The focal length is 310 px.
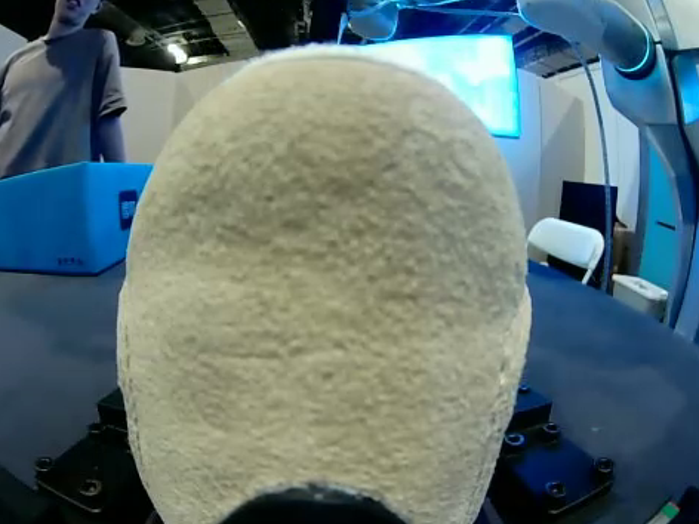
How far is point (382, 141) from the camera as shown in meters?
0.041

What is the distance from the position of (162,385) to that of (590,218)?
8.615 feet

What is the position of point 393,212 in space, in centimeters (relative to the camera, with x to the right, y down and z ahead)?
(0.6, -0.7, 4.2)

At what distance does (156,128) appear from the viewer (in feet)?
6.691

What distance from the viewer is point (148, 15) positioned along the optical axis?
102.18 inches

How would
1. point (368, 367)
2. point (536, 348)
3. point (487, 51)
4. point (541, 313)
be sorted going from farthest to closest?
1. point (487, 51)
2. point (541, 313)
3. point (536, 348)
4. point (368, 367)

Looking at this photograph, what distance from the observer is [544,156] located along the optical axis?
2123 mm

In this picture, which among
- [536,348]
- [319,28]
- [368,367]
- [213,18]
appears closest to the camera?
[368,367]

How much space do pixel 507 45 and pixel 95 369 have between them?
6.966 feet

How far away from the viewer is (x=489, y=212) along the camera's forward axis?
0.152ft

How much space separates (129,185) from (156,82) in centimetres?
246.4

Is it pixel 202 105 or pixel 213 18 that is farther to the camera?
pixel 213 18

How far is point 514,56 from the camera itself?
4.466ft

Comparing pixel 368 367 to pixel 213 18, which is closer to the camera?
pixel 368 367

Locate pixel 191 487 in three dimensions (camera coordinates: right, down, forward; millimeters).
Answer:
(-25, 37, 36)

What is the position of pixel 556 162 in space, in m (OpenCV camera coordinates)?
(1.787, -0.829, 2.159)

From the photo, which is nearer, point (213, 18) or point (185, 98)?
point (185, 98)

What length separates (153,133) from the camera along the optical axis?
2.028 metres

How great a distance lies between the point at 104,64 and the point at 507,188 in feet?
3.412

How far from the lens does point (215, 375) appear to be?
39mm

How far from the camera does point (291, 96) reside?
0.040m

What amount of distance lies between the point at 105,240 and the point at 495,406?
1.422 ft

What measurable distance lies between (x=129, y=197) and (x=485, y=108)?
178.0 cm
